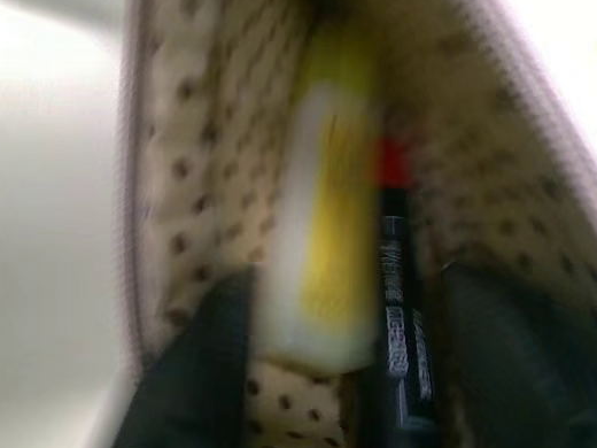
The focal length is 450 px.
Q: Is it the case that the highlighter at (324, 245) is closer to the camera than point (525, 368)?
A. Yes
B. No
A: B. No
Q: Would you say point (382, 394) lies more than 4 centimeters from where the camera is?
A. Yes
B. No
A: A. Yes
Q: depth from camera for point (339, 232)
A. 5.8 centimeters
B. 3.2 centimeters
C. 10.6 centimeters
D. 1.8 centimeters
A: C. 10.6 centimeters
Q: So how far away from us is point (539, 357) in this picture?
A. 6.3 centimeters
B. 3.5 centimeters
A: A. 6.3 centimeters
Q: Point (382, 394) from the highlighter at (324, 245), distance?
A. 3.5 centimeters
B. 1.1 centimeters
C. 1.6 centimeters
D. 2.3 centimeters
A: A. 3.5 centimeters
